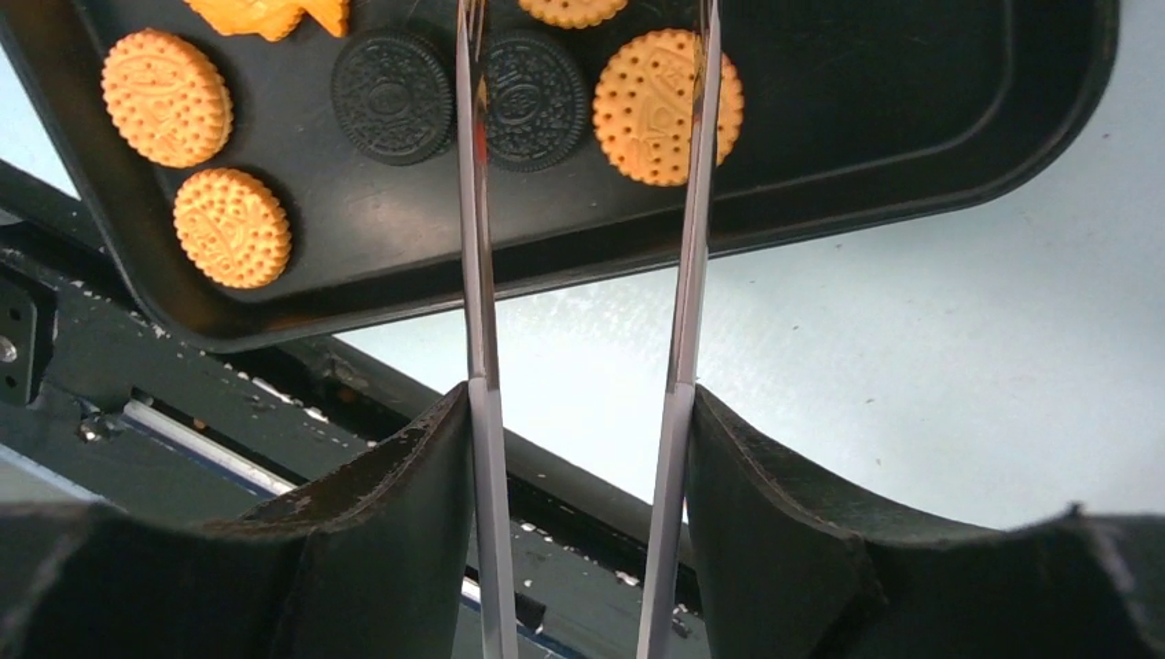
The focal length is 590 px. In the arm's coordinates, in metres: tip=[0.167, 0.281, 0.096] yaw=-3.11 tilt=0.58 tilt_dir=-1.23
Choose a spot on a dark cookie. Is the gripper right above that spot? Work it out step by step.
Dark cookie: at (390, 78)
Going straight down, the gripper lands at: (627, 301)
Error right in the image ≈ -0.082 m
Error up in the image ≈ 0.080 m
Image right, in the arm's axes = (cos(yaw), sin(yaw)) = (cos(-3.11), sin(-3.11)) = (-1.000, -0.032)
Image up, in the arm's axes = (-sin(yaw), cos(yaw)) = (0.032, -1.000)
Move = error right × image right + error up × image up = -0.082 × (-1.000, -0.032) + 0.080 × (0.032, -1.000) = (0.085, -0.077) m
Goal = tip + move = (0.167, 0.281) + (0.085, -0.077) = (0.252, 0.204) m
Length of the move = √(0.085² + (-0.077)²) = 0.115 m
Lined up (within 0.02 m)? 0.115 ≥ 0.02, so no
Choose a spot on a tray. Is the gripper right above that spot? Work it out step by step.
Tray: at (919, 99)
Going straight down, the gripper lands at: (627, 301)
Error right in the image ≈ 0.091 m
Error up in the image ≈ 0.072 m
Image right, in the arm's axes = (cos(yaw), sin(yaw)) = (cos(-3.11), sin(-3.11)) = (-1.000, -0.032)
Image up, in the arm's axes = (-sin(yaw), cos(yaw)) = (0.032, -1.000)
Move = error right × image right + error up × image up = 0.091 × (-1.000, -0.032) + 0.072 × (0.032, -1.000) = (-0.089, -0.075) m
Goal = tip + move = (0.167, 0.281) + (-0.089, -0.075) = (0.078, 0.206) m
Length of the move = √((-0.089)² + (-0.075)²) = 0.116 m
Lined up (within 0.02 m)? 0.116 ≥ 0.02, so no
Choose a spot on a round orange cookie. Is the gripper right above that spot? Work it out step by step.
Round orange cookie: at (168, 96)
Going straight down, the gripper lands at: (627, 301)
Error right in the image ≈ -0.173 m
Error up in the image ≈ 0.075 m
Image right, in the arm's axes = (cos(yaw), sin(yaw)) = (cos(-3.11), sin(-3.11)) = (-1.000, -0.032)
Image up, in the arm's axes = (-sin(yaw), cos(yaw)) = (0.032, -1.000)
Move = error right × image right + error up × image up = -0.173 × (-1.000, -0.032) + 0.075 × (0.032, -1.000) = (0.175, -0.069) m
Goal = tip + move = (0.167, 0.281) + (0.175, -0.069) = (0.342, 0.212) m
Length of the move = √(0.175² + (-0.069)²) = 0.188 m
Lined up (within 0.02 m)? 0.188 ≥ 0.02, so no
